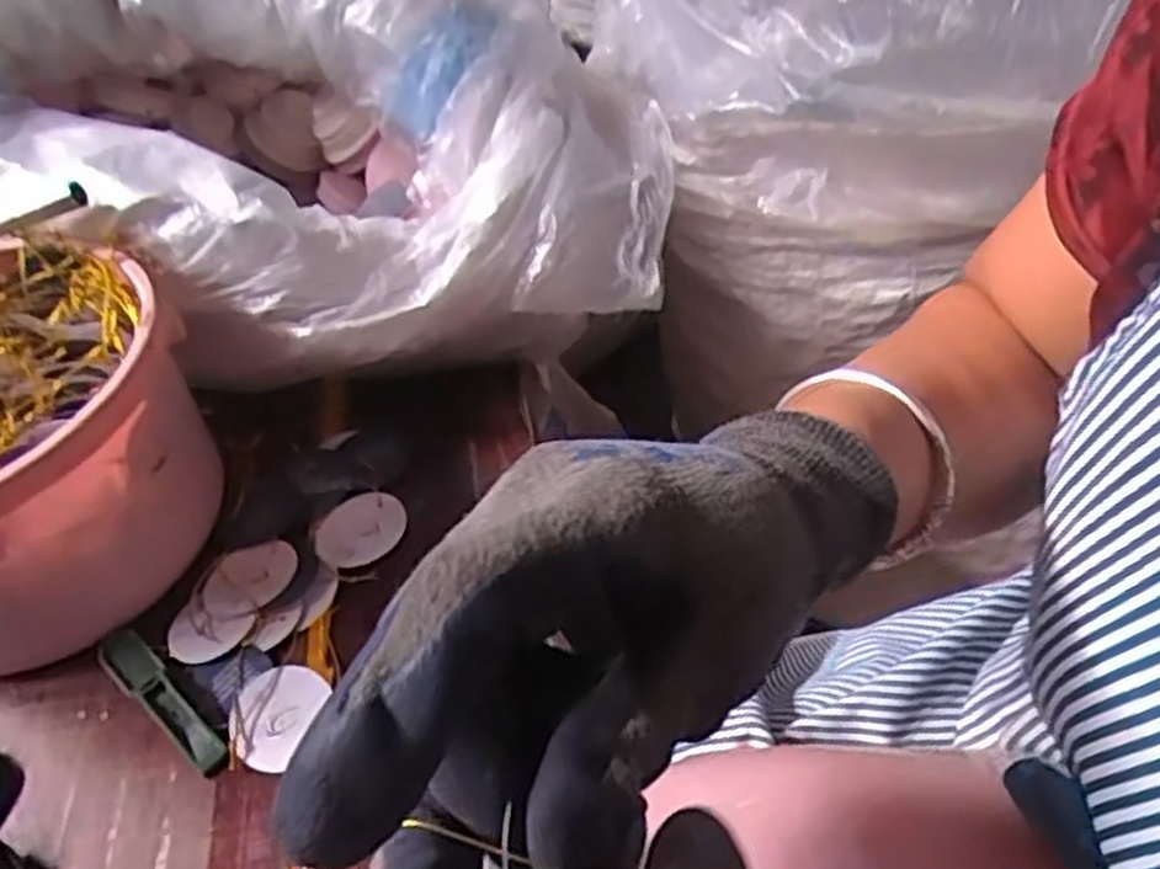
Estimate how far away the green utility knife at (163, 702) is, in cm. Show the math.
Opposite edges: (109, 634), (228, 759)
Physical size across the view ≈ 8.6 cm
Apparent size = √((228 − 109)² + (759 − 634)²) = 173 px
Focal length ≈ 910 px
Distance from the camera = focal length × physical size ÷ apparent size = 910 × 8.6 ÷ 173 = 45.2 cm
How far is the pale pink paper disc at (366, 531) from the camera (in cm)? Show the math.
Opposite edges: (317, 555), (404, 507)
Physical size across the view ≈ 5.7 cm
Apparent size = √((404 − 317)² + (555 − 507)²) = 99 px
Distance from the camera = focal length × physical size ÷ apparent size = 910 × 5.7 ÷ 99 = 52.4 cm
